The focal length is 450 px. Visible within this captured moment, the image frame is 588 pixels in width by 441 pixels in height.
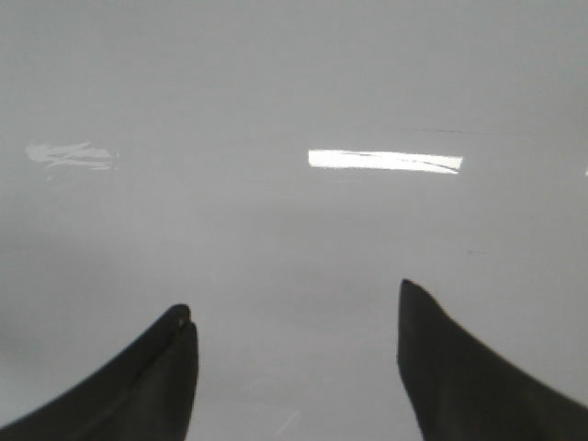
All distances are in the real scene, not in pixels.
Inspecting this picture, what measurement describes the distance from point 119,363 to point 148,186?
0.341 metres

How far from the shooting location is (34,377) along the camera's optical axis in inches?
17.03

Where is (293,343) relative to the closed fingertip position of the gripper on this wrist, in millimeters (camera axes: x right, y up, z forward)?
(-1, -86, 284)

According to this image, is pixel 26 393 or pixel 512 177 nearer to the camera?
pixel 512 177

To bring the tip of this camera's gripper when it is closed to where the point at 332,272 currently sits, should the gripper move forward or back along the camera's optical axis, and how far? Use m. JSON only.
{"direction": "forward", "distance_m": 0.276}

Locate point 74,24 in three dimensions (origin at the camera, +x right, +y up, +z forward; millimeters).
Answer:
(-192, 165, 406)

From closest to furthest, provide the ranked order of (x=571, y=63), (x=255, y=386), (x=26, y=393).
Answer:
(x=571, y=63) < (x=255, y=386) < (x=26, y=393)

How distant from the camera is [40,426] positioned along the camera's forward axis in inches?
2.58

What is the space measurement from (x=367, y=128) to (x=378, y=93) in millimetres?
30

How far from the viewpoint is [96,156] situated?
1.352 feet

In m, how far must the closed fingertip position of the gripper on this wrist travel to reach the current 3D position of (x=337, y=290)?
0.281

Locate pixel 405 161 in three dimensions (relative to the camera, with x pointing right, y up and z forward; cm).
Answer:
(9.5, 4.1, 37.8)

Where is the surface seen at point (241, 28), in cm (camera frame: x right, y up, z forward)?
(-4.2, 15.4, 38.6)

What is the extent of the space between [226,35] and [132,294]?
245 millimetres

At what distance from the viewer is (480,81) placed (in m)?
0.365

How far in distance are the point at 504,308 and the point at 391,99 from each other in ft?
0.644

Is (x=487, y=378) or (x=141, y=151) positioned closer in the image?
(x=487, y=378)

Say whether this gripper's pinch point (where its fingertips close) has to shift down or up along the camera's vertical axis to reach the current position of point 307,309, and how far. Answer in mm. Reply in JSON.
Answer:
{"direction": "down", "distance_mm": 55}

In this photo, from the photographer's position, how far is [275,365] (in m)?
0.404

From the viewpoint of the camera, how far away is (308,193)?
39.0 cm

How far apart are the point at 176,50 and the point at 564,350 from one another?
1.350 ft

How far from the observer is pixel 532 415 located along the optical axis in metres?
0.065

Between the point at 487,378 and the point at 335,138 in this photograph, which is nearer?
the point at 487,378

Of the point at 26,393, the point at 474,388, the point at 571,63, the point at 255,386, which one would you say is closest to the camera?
the point at 474,388

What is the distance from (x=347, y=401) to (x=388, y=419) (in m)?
0.038

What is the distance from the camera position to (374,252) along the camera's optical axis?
0.387m

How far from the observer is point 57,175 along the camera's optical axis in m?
0.418
